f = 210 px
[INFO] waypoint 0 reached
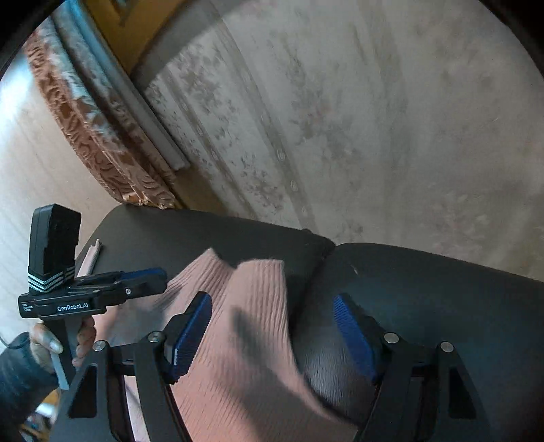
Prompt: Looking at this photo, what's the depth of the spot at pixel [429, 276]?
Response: The spot at pixel [429, 276] appears at a camera distance of 127 millimetres.

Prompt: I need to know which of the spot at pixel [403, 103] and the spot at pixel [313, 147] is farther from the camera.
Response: Of the spot at pixel [403, 103] and the spot at pixel [313, 147], the camera is farther from the spot at pixel [313, 147].

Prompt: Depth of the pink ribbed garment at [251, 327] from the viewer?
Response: From the lens, the pink ribbed garment at [251, 327] is about 142 millimetres away.

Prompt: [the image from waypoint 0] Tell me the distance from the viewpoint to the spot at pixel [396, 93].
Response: In camera coordinates, the spot at pixel [396, 93] has a depth of 146 millimetres.

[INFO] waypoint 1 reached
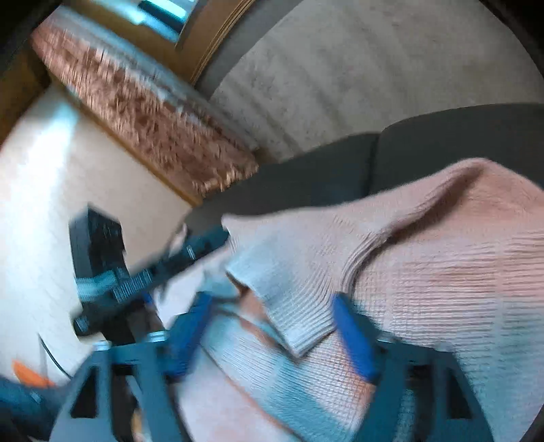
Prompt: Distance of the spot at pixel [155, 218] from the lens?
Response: Measured from the camera, the spot at pixel [155, 218] is 1635 millimetres away.

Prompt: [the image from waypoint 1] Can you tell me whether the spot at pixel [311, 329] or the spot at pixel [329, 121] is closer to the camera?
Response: Depth-wise, of the spot at pixel [311, 329] and the spot at pixel [329, 121], the nearer is the spot at pixel [311, 329].

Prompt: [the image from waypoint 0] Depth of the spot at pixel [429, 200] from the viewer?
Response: Along the camera's viewing axis, the spot at pixel [429, 200] is 215 millimetres out.

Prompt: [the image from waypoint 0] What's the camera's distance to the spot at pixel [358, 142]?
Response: The distance between the lens and the spot at pixel [358, 142] is 221 millimetres.

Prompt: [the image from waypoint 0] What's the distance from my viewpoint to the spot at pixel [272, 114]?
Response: The distance between the lens and the spot at pixel [272, 114] is 250 millimetres.

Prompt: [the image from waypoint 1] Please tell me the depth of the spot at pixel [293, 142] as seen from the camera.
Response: The range from the camera to the spot at pixel [293, 142] is 513 millimetres.

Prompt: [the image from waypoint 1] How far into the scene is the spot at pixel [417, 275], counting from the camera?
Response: The depth at the spot at pixel [417, 275] is 99 millimetres.

